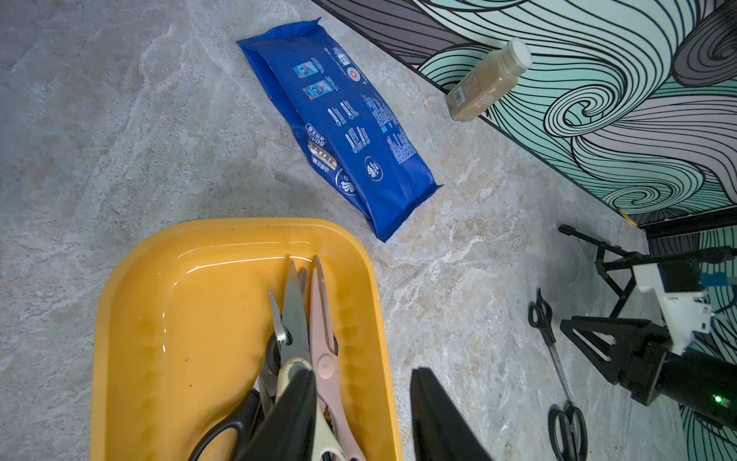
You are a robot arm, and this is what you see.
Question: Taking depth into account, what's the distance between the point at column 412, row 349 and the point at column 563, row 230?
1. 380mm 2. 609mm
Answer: 1.

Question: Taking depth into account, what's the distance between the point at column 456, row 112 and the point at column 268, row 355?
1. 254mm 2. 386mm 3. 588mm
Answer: 2.

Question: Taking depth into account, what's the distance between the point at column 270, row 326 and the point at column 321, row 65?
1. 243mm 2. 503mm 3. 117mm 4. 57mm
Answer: 1.

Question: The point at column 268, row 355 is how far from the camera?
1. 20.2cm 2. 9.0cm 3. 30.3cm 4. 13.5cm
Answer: 1.

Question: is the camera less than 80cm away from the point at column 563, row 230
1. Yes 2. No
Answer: 1.

